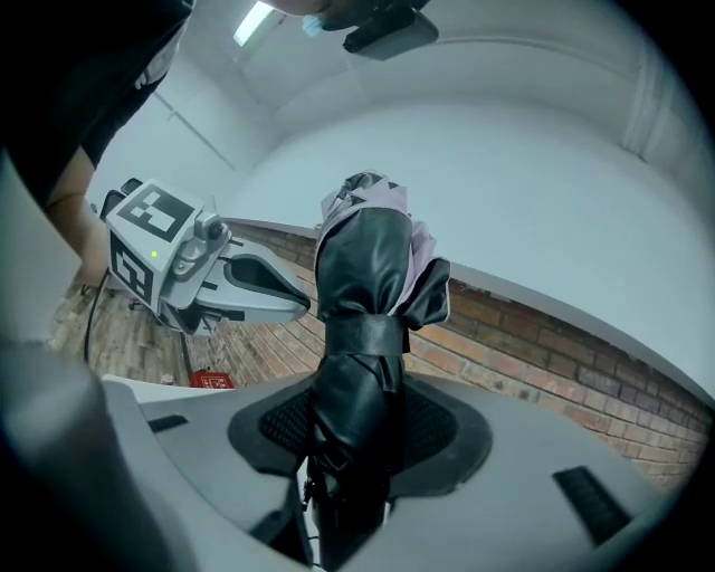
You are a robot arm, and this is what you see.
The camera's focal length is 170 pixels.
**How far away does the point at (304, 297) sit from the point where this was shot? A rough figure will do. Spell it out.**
seventeen centimetres

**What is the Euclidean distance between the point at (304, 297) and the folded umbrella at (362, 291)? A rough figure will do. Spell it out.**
ten centimetres

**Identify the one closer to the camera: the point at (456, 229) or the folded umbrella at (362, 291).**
the folded umbrella at (362, 291)

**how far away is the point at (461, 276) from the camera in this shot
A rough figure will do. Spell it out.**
forty-two centimetres

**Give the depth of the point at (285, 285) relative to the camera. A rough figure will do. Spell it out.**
seventeen centimetres

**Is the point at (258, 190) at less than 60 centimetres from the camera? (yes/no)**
no

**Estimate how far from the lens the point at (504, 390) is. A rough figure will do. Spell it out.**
thirty-three centimetres

